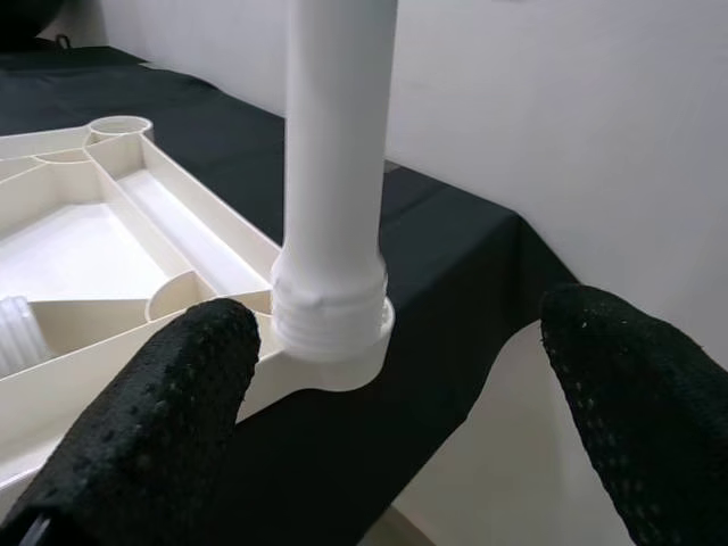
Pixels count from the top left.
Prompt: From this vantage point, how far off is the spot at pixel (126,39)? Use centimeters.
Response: 81.9

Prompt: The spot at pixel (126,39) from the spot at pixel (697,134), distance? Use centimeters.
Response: 87.9

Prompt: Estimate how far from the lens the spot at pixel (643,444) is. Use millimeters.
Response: 69

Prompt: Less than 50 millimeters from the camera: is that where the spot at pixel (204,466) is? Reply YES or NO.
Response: NO

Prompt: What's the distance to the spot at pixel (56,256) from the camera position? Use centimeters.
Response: 30.9

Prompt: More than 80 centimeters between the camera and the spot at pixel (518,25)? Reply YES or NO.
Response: NO

